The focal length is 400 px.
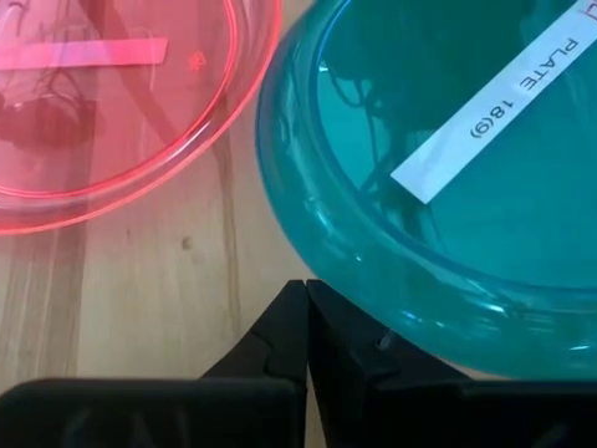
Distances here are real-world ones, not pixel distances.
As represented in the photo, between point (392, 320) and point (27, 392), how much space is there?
0.310 ft

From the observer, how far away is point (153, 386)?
0.03 m

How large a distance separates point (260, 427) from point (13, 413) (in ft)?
0.07

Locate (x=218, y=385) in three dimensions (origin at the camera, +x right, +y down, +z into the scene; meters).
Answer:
(-0.007, 0.014, 0.034)

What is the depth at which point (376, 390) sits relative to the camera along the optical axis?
0.186 feet

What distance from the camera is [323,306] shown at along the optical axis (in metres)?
0.09

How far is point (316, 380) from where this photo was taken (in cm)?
9.1

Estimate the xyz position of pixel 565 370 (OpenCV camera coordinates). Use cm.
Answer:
(6.8, 3.7, 10.7)

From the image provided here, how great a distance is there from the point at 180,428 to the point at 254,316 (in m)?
0.08

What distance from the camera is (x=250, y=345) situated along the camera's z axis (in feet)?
0.22

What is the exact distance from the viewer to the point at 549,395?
3.6cm

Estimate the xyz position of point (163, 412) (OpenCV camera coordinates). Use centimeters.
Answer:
(-1.2, 1.6, 3.4)

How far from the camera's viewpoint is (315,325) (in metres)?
0.09

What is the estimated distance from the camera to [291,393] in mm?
34

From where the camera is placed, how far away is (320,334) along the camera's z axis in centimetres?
8.5
